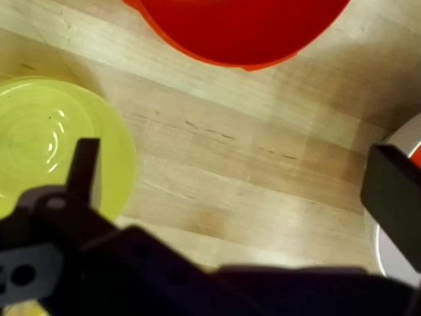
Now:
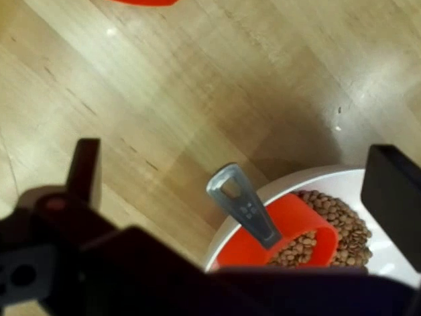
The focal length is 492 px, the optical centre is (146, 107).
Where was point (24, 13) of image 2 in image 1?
[158, 89]
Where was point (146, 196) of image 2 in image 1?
[292, 181]
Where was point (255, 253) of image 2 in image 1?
hidden
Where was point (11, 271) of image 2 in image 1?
on the gripper
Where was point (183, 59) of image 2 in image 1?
[286, 68]
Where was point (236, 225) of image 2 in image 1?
hidden
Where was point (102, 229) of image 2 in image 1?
on the gripper
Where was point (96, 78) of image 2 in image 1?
[226, 112]
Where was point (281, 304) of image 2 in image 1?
on the gripper
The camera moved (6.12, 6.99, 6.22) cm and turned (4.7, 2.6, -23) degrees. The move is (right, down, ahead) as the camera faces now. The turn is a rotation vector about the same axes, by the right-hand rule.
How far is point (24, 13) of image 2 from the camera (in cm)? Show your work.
Match in image 1: (158, 89)
Lens distortion: small
With the camera's turn undone = (158, 89) rotated by (-4.7, -2.6, 23) degrees = (134, 130)
Disparity in y = 130 - 13 = 117 px
Pixels from centre = 130 - 107 = 23 px
Depth = (focal length * move down - pixels from centre * move ahead) / disparity = (492 * 6.99 - 23 * 6.22) / 117 = (3439.08 - 143.06) / 117 = 3296.02 / 117 = 28.2 cm
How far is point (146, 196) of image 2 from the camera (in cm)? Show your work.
Match in image 1: (292, 181)
Lens distortion: small
With the camera's turn undone = (292, 181) rotated by (-4.7, -2.6, 23) degrees = (223, 268)
Disparity in x = 223 - 146 = 77 px
Pixels from centre = 223 - 146 = 77 px
Depth = (focal length * move right - pixels from centre * move ahead) / disparity = (492 * 6.12 - 77 * 6.22) / 77 = (3011.04 - 478.94) / 77 = 2532.1 / 77 = 32.9 cm
